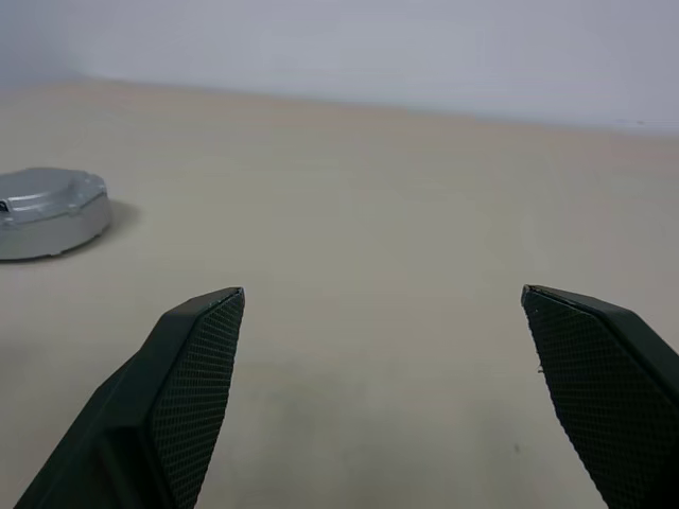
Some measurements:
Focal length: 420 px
### How far is point (639, 371) from where the picture was taken?
Options: 0.659 m | 0.064 m | 0.303 m | 0.140 m
0.064 m

### How far do you reckon point (36, 202) is from point (213, 419)?
Options: 0.257 m | 0.127 m
0.257 m

### Of the two, point (55, 197) and point (594, 474), which is closest to the camera?
Options: point (594, 474) | point (55, 197)
point (594, 474)

### What is the depth value of point (213, 419)?
Options: 0.080 m | 0.040 m
0.080 m

### If I drew a straight line from point (594, 474) to point (55, 197), how long would it be?
Options: 0.313 m | 0.570 m
0.313 m

### Of point (36, 202) and point (590, 452), which lies nearer to the camera?
Options: point (36, 202) | point (590, 452)
point (590, 452)

### Distance between point (590, 452) and point (639, 371) please
Options: 0.100 m | 0.047 m | 0.022 m
0.022 m

